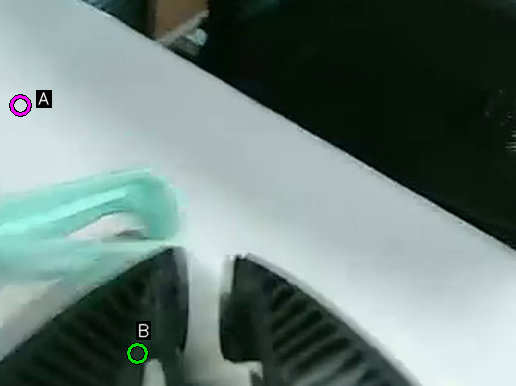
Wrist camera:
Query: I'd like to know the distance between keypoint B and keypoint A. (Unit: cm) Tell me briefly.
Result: The straight-line distance between keypoint B and keypoint A is 42.1 cm.
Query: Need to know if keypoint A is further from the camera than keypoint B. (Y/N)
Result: Y
